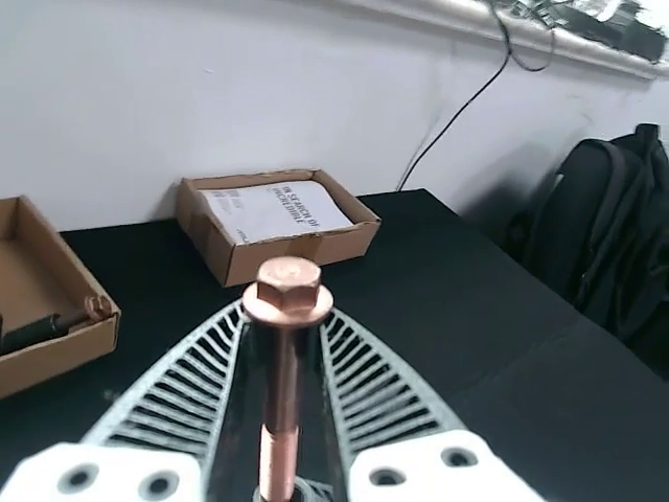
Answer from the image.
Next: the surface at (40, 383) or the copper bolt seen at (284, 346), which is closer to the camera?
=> The copper bolt seen at (284, 346).
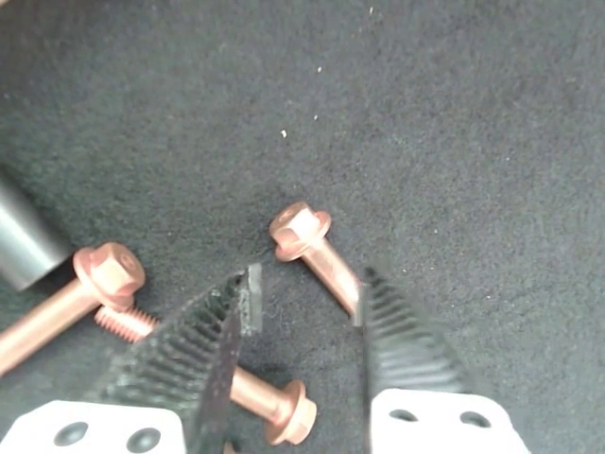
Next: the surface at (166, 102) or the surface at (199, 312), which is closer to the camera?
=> The surface at (199, 312).
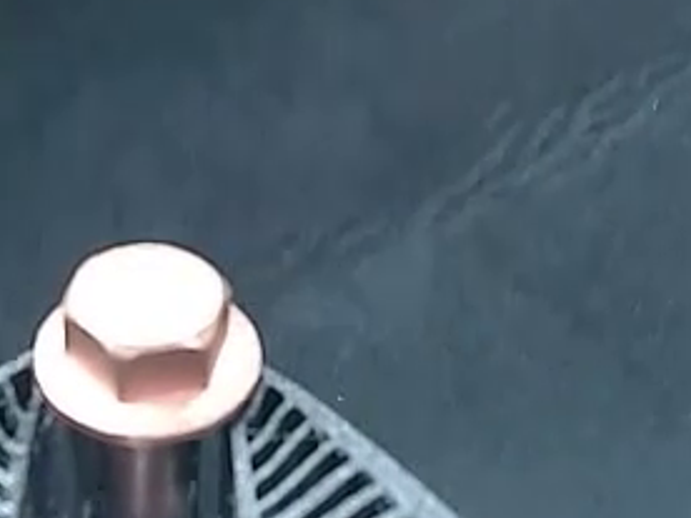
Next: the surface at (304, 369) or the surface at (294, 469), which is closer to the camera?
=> The surface at (294, 469).
